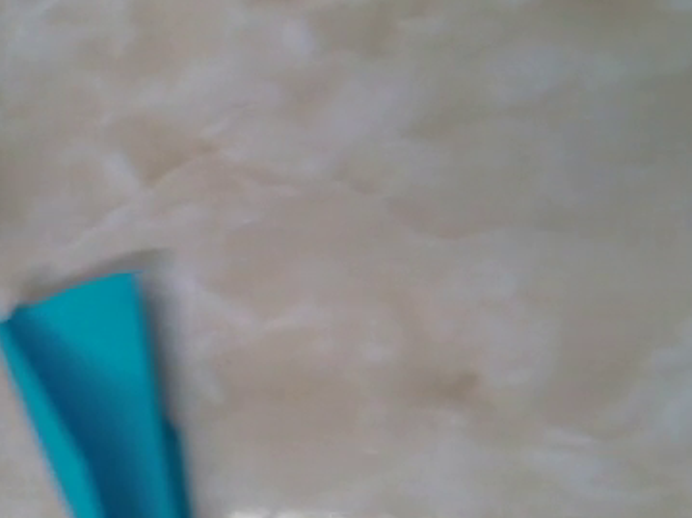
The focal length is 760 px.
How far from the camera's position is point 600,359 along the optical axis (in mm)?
219

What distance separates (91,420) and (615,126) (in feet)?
0.649

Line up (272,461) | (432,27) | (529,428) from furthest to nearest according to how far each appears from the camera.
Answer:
(432,27) → (272,461) → (529,428)

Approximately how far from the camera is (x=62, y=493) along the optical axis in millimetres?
257

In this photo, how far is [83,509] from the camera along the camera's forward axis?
247 millimetres

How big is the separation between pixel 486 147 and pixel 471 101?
0.017 metres

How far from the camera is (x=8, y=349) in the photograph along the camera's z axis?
278 millimetres

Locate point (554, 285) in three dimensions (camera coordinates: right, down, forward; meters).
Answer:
(0.060, 0.008, 0.229)

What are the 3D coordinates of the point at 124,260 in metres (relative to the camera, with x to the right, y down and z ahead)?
(-0.084, 0.001, 0.282)

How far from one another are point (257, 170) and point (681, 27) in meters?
0.140

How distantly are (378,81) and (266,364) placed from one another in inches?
4.12

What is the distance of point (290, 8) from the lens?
0.949ft

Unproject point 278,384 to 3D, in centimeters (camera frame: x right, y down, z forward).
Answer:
(-2.2, 4.1, 24.8)

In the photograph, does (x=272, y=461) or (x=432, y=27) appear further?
(x=432, y=27)

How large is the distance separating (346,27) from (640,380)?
0.155 meters

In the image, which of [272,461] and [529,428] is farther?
[272,461]

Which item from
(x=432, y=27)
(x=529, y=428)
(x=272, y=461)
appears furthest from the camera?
(x=432, y=27)

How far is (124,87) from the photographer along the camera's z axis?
30.6 cm

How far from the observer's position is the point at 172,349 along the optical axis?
26.5cm

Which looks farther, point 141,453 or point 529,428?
point 141,453

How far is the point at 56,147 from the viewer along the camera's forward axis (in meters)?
0.309

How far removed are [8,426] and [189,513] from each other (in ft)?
0.288

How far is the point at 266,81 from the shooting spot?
11.15 inches
